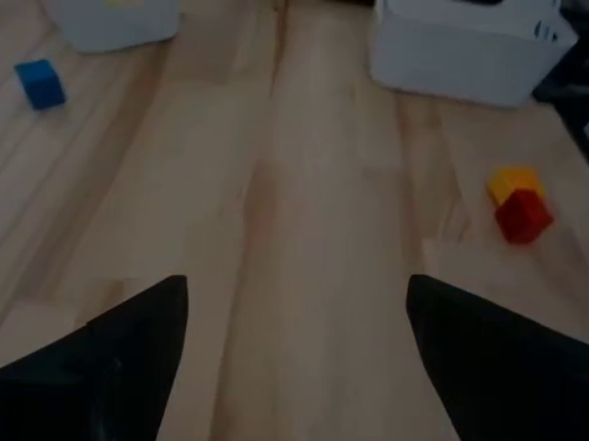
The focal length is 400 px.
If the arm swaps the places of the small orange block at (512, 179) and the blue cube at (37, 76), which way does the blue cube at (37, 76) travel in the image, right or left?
right
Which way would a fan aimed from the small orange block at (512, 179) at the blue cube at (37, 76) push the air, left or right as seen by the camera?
left
